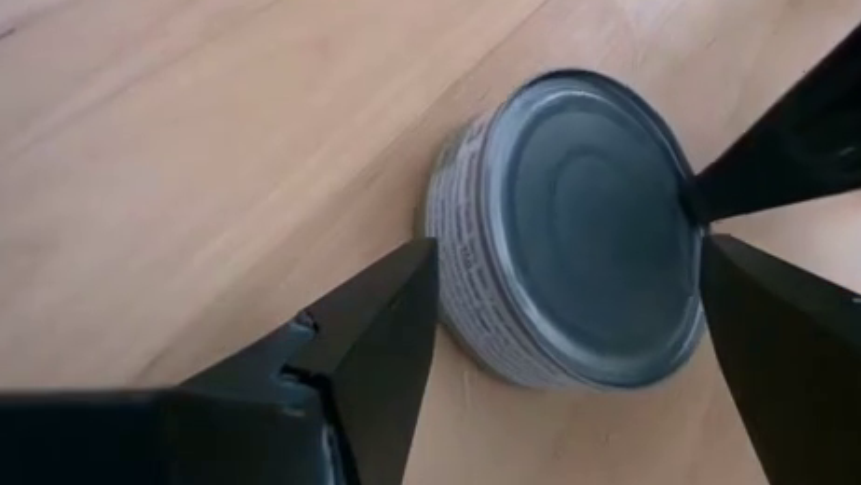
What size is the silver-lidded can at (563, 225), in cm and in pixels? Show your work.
Real size ≈ 8.4 cm
Edge pixels: (560, 71), (567, 386)
Size in pixels = √((567 − 560)² + (386 − 71)²) = 315 px
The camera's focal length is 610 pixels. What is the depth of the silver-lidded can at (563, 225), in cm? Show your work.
Distance from the camera = focal length × real size ÷ size in pixels = 610 × 8.4 ÷ 315 = 16.3 cm
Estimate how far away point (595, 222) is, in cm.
16.5
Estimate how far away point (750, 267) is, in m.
0.089
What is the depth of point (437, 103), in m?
0.182
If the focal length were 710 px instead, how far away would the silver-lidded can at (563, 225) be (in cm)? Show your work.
Distance from the camera = focal length × real size ÷ size in pixels = 710 × 8.4 ÷ 315 = 18.9 cm
